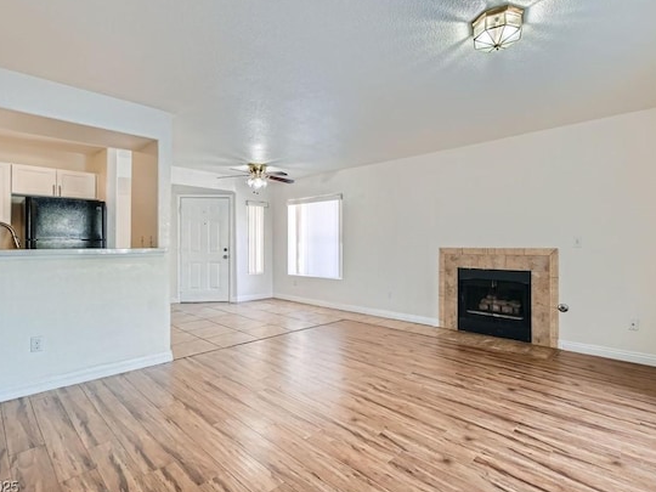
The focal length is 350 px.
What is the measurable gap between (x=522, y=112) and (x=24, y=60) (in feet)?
14.1

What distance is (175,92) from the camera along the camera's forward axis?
3143mm

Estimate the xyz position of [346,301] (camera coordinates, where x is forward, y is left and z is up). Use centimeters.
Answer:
(638, -35, -102)

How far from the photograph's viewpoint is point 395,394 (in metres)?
2.85

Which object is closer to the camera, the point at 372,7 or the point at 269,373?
the point at 372,7

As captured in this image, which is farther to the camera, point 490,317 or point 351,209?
point 351,209

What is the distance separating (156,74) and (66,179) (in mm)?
3117

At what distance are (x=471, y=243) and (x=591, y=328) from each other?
164cm

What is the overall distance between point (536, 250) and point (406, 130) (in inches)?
84.7

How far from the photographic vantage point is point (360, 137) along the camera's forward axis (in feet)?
14.5

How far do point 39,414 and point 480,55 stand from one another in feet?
13.3

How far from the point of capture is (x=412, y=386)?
300cm

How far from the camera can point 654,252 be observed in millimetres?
3401

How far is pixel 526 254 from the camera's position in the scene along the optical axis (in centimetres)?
426

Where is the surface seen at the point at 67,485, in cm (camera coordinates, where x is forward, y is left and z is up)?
(183, 132, -121)

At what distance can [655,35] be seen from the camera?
2.17m

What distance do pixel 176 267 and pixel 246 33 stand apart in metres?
5.95

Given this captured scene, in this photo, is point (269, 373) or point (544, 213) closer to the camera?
point (269, 373)

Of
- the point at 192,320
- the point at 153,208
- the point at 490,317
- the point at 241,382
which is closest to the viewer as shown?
the point at 241,382

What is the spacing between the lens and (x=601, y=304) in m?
3.71

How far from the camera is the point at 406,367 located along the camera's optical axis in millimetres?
3468

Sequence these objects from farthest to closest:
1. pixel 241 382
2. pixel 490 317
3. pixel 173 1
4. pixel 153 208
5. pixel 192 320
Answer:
pixel 192 320 → pixel 490 317 → pixel 153 208 → pixel 241 382 → pixel 173 1

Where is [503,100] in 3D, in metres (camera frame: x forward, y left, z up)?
(3.19, -1.64, 1.36)
